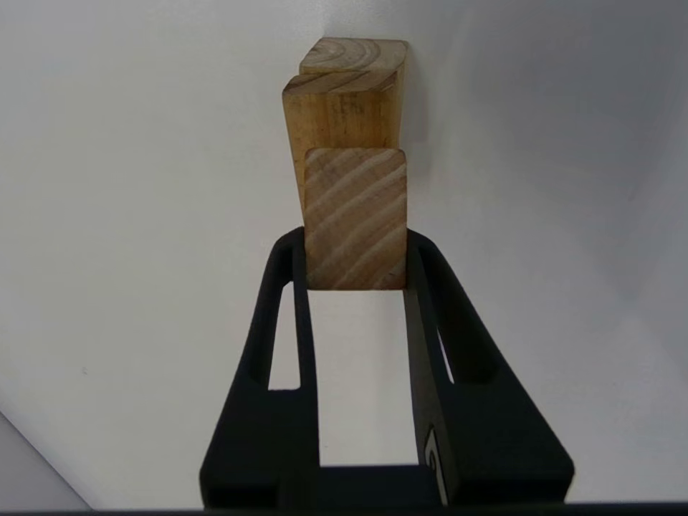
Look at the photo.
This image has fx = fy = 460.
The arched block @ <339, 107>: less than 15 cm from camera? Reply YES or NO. YES
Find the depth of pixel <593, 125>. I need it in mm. 152 mm
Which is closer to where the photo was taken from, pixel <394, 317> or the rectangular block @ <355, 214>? the rectangular block @ <355, 214>
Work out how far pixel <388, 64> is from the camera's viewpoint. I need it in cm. 12.8 cm
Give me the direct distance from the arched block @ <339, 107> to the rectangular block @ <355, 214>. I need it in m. 0.033 m
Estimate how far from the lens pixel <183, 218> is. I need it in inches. 8.6 in
